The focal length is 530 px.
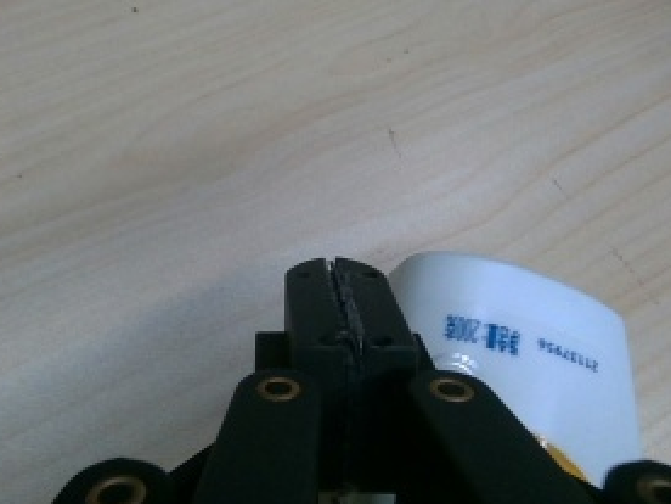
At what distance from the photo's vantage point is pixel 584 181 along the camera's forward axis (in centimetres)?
16.8

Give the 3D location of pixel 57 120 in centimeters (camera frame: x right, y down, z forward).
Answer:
(-7.7, -3.7, 14.0)

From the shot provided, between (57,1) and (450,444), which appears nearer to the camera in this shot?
(450,444)

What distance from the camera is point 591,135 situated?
0.177 metres

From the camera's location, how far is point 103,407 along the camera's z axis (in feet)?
0.370

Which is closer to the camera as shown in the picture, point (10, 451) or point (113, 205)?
point (10, 451)

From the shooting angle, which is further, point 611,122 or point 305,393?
point 611,122

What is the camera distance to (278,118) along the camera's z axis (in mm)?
155

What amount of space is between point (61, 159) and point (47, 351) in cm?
5.3

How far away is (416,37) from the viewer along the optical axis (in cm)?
18.0

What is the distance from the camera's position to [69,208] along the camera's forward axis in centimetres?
13.0

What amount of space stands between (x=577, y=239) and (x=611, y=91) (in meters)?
0.062

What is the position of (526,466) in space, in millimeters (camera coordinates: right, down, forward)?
(20, 23, 58)

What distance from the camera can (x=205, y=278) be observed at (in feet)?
0.428

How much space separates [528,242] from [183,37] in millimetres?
120

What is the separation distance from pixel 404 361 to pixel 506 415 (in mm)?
16

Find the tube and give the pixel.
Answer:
(531,351)

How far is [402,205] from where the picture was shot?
15.1 cm
